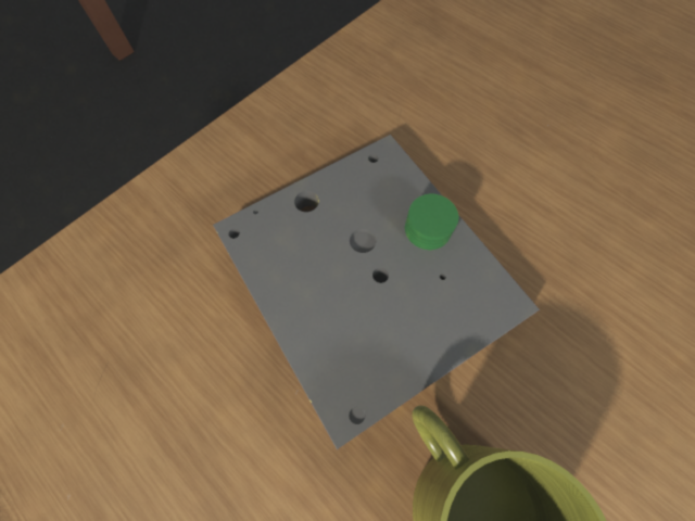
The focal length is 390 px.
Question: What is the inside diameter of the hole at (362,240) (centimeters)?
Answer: 2

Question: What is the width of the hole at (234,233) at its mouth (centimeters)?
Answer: 1

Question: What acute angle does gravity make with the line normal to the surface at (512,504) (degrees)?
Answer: 0

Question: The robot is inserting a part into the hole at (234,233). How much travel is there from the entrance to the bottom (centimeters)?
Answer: 1

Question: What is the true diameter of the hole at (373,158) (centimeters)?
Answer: 1

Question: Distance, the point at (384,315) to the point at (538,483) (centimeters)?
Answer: 15

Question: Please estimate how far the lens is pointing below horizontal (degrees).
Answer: 67

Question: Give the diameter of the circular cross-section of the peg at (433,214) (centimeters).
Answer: 4

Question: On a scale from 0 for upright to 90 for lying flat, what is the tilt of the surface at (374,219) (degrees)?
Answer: 90

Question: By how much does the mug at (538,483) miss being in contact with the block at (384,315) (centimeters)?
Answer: 1

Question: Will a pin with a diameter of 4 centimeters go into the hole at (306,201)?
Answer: No

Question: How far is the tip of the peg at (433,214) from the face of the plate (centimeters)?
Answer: 2

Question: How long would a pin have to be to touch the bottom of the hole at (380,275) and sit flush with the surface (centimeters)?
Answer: 2

